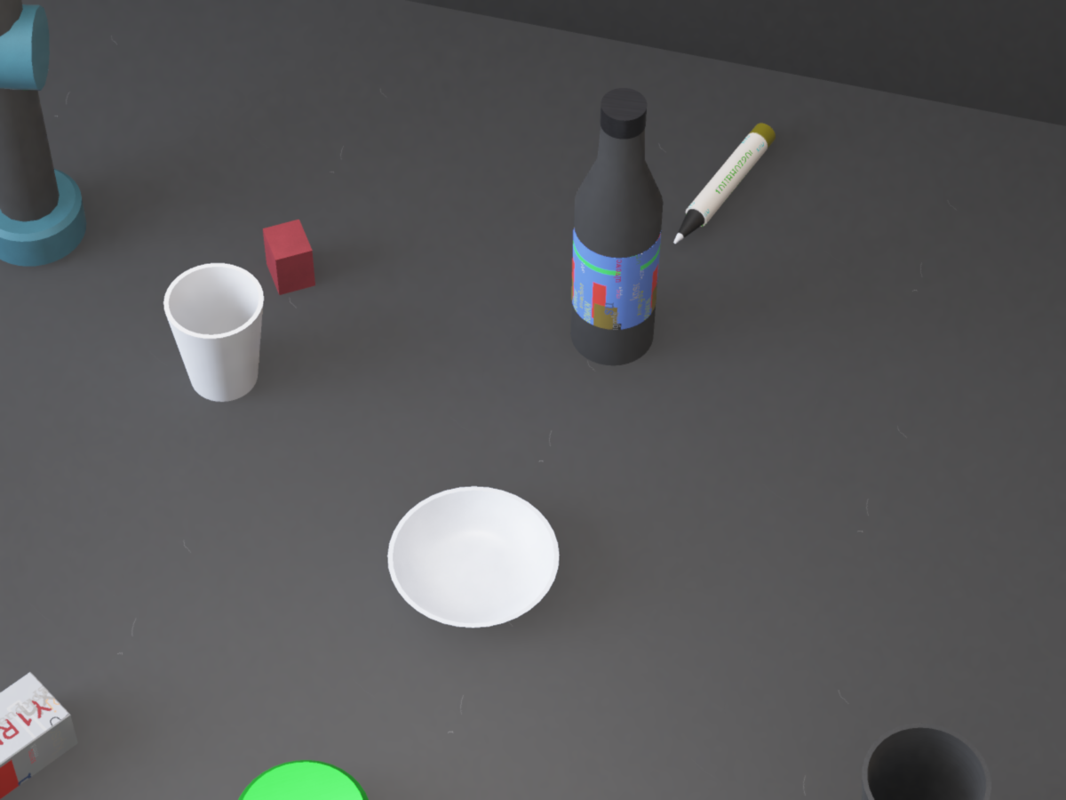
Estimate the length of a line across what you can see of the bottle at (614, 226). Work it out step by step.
Actual size ≈ 5.9 cm
Edges: (573, 225), (661, 228)
Size in the image = √((661 − 573)² + (228 − 225)²) = 88 px
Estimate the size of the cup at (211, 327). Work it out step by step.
Actual size ≈ 9.6 cm
Edges: (206, 397), (216, 263)
Size in the image = √((216 − 206)² + (397 − 263)²) = 134 px
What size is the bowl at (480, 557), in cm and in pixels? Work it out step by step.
Actual size ≈ 11.2 cm
Edges: (388, 557), (558, 557)
Size in the image = 558 − 388 = 170 px
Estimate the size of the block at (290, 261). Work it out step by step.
Actual size ≈ 5.0 cm
Edges: (280, 224), (298, 290)
Size in the image = √((298 − 280)² + (290 − 224)²) = 68 px
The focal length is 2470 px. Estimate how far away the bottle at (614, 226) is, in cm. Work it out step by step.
Depth = focal length × actual size / size in the image = 2470 × 5.9 / 88 = 165.6 cm
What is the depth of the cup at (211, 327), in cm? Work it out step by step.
Depth = focal length × actual size / size in the image = 2470 × 9.6 / 134 = 177.0 cm
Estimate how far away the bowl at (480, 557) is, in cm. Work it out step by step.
Depth = focal length × actual size / size in the image = 2470 × 11.2 / 170 = 162.7 cm
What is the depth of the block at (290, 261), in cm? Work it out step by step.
Depth = focal length × actual size / size in the image = 2470 × 5.0 / 68 = 181.6 cm
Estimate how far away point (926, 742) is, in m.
1.471
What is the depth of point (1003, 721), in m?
1.586
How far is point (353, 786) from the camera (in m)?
1.513
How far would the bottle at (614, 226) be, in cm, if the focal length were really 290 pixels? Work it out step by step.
Depth = focal length × actual size / size in the image = 290 × 5.9 / 88 = 19.4 cm
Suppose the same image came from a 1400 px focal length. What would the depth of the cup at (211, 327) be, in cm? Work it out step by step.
Depth = focal length × actual size / size in the image = 1400 × 9.6 / 134 = 100.3 cm
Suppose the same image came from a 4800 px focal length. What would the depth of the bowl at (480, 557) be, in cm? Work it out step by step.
Depth = focal length × actual size / size in the image = 4800 × 11.2 / 170 = 316.2 cm
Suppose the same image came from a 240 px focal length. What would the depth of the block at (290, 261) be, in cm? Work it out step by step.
Depth = focal length × actual size / size in the image = 240 × 5.0 / 68 = 17.6 cm
